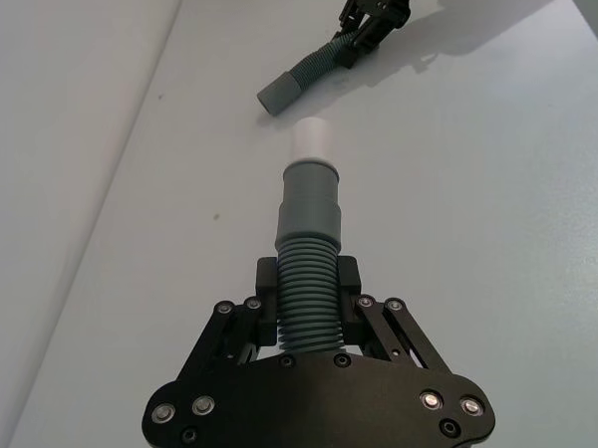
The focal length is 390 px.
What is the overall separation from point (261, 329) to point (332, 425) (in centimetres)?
5.4

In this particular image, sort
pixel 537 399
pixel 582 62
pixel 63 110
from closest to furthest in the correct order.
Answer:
1. pixel 537 399
2. pixel 582 62
3. pixel 63 110

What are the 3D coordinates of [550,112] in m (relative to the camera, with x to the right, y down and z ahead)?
(0.175, -0.077, 0.274)

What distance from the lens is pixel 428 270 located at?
24.4cm

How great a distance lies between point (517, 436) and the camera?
18.0 cm

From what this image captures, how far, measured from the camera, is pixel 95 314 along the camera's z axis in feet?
1.072

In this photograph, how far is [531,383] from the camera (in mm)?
190

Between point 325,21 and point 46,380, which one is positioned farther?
point 325,21

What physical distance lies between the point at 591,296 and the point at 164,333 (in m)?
0.271

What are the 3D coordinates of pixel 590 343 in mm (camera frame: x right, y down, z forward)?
(143, 59, 193)

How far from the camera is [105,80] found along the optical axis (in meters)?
0.506

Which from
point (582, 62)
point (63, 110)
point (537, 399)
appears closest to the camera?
point (537, 399)

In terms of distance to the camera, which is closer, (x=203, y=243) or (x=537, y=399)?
(x=537, y=399)

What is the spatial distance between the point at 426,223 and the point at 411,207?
0.017m

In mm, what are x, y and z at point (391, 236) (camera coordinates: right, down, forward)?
(62, 8, 268)

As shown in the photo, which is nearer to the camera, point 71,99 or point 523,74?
point 523,74

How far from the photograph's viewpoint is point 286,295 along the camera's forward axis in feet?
0.498

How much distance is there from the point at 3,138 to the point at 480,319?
41.9 centimetres

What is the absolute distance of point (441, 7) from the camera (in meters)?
0.379

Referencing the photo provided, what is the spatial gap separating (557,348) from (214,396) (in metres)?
0.179

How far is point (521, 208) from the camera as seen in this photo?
24.6 cm

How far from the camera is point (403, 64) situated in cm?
35.7

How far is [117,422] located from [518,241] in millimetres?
289
